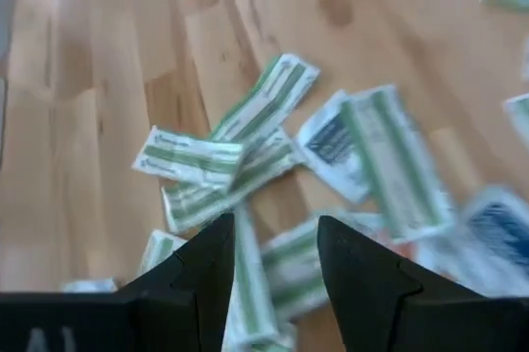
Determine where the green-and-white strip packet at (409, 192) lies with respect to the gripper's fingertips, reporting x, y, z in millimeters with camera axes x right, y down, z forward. (71, -12, 55)
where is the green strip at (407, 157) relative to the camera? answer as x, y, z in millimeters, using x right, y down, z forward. (83, -11, 171)
